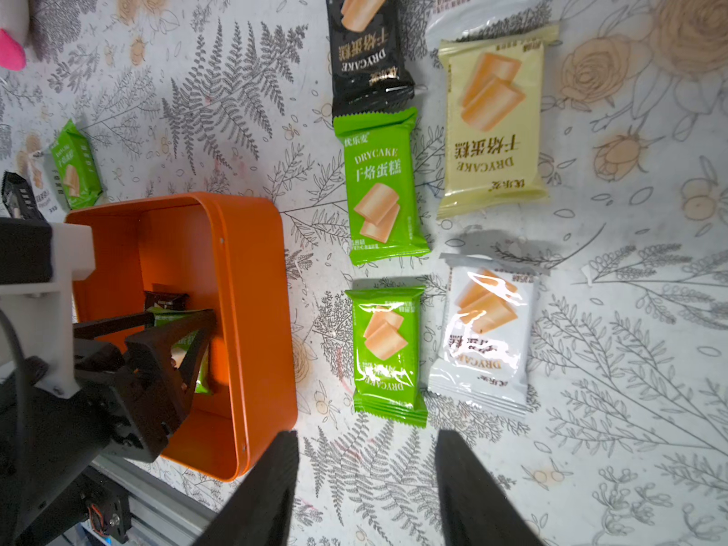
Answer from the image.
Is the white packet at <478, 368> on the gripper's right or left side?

Easy: right.

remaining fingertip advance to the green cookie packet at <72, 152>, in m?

0.27m more.

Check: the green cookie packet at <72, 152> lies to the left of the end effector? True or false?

true

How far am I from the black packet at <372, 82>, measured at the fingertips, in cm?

The fingertips are 17cm from the black packet at <372, 82>.

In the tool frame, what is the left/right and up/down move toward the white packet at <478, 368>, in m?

The in-plane displacement from the gripper axis to the white packet at <478, 368> amounts to 0.06m to the right and 0.03m down.

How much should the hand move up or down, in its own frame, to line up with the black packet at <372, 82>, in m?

For the arm to point straight at the black packet at <372, 82>, its up/down shift in the end effector's frame is 0.10m up.

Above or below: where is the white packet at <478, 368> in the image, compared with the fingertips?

The white packet at <478, 368> appears above the fingertips in the image.

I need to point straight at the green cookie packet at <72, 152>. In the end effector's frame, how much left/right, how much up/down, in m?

The sideways and vertical offset from the gripper's axis to the green cookie packet at <72, 152> is 0.31m to the left and 0.05m up.

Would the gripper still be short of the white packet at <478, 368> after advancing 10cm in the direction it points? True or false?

false

